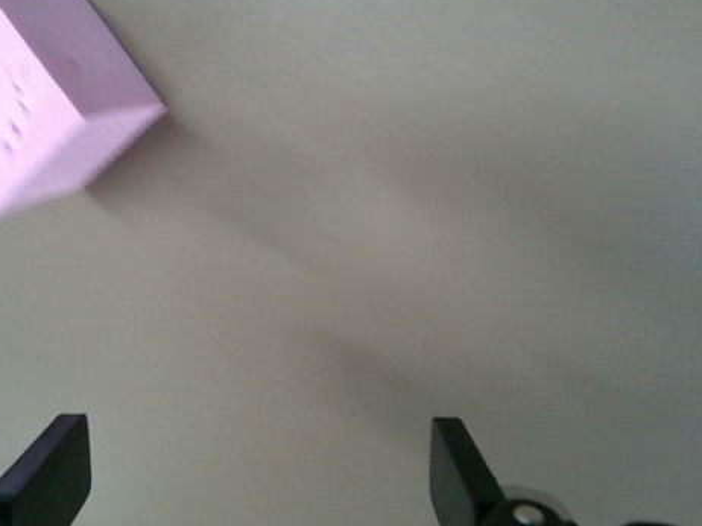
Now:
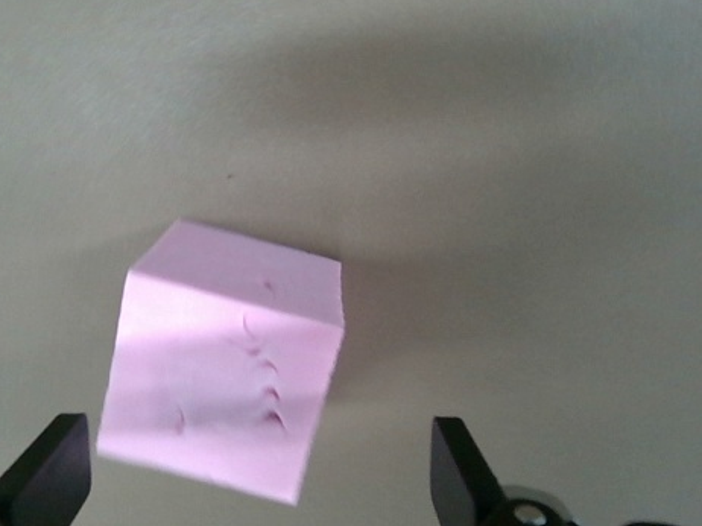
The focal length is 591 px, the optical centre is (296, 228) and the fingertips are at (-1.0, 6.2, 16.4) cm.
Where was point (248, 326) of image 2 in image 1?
[24, 68]
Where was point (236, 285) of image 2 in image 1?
[47, 43]
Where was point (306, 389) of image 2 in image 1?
[36, 143]
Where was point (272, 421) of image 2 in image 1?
[5, 150]
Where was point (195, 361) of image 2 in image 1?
out of view
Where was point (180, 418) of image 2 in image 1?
out of view
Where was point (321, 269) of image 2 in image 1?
[135, 91]
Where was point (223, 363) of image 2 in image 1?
out of view
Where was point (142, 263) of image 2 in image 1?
out of view
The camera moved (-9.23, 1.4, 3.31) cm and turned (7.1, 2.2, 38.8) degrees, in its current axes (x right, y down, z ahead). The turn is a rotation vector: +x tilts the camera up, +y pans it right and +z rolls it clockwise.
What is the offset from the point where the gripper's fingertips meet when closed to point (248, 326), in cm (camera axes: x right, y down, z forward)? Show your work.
Same point in image 1: (24, 68)
Lens distortion: small
Corrected for the turn = (24, 68) rotated by (-7.1, -2.2, -38.8) degrees = (-18, 351)
Parallax in x = -18 - 248 = -266 px
Pixels from centre = -18 - 296 = -314 px
Depth = (focal length * move right - pixels from centre * move ahead) / parallax = (591 * (-9.23) - (-314) * 3.31) / (-266) = (-5454.93 - (-1039.34)) / (-266) = -4415.59 / (-266) = 16.6 cm
Right of the camera = (x - centre x) * depth / focal length = (248 - 296) * 16.6 / 591 = -1.3 cm
Down from the camera = (y - centre y) * depth / focal length = (326 - 228) * 16.6 / 591 = 2.8 cm
Offset = (right, down, depth) - fingertips = (-1.3, 2.8, 16.6) - (-1.0, 6.2, 16.4) = (-0.3, -3.4, 0.2) cm
Would closing now pinch that exact spot? no
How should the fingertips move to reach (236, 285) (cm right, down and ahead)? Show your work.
Same point in image 1: (47, 43)
Lens distortion: small
Corrected for the turn = (47, 43) rotated by (-7.1, -2.2, -38.8) degrees = (-14, 316)
Parallax in x = -14 - 236 = -250 px
Pixels from centre = -14 - 296 = -310 px
Depth = (focal length * move right - pixels from centre * move ahead) / parallax = (591 * (-9.23) - (-310) * 3.31) / (-250) = (-5454.93 - (-1026.1)) / (-250) = -4428.83 / (-250) = 17.7 cm
Right of the camera = (x - centre x) * depth / focal length = (236 - 296) * 17.7 / 591 = -1.8 cm
Down from the camera = (y - centre y) * depth / focal length = (285 - 228) * 17.7 / 591 = 1.7 cm
Offset = (right, down, depth) - fingertips = (-1.8, 1.7, 17.7) - (-1.0, 6.2, 16.4) = (-0.8, -4.5, 1.3) cm
Would closing now pinch that exact spot? no
